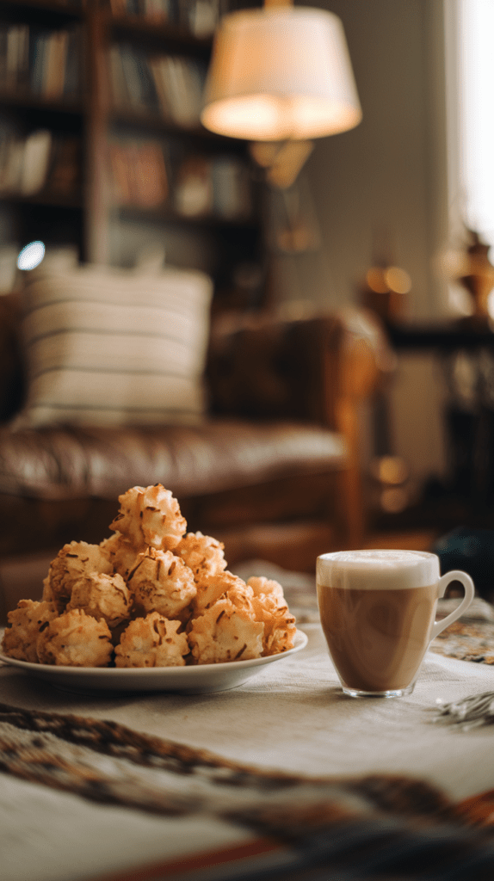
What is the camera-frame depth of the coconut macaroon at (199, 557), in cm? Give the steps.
Edge pixels: (188, 533), (219, 573)
True span across the line of sight ≈ 3.8 cm
Apparent span = √((219 − 188)² + (573 − 533)²) = 51 px
Focal length ≈ 840 px
Distance = focal length × true span / apparent span = 840 × 3.8 / 51 = 62.6 cm
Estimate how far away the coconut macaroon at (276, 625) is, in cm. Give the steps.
Edge pixels: (269, 595), (281, 652)
True span across the line of sight ≈ 4.1 cm
Apparent span = √((281 − 269)² + (652 − 595)²) = 58 px
Distance = focal length × true span / apparent span = 840 × 4.1 / 58 = 59.4 cm
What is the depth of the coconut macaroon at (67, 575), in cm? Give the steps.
Edge pixels: (43, 599), (103, 552)
True span across the line of sight ≈ 5.5 cm
Apparent span = √((103 − 43)² + (599 − 552)²) = 76 px
Distance = focal length × true span / apparent span = 840 × 5.5 / 76 = 60.8 cm
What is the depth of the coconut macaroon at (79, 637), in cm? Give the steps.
Edge pixels: (36, 638), (111, 638)
True span across the line of sight ≈ 5.0 cm
Apparent span = 111 − 36 = 75 px
Distance = focal length × true span / apparent span = 840 × 5.0 / 75 = 56.0 cm
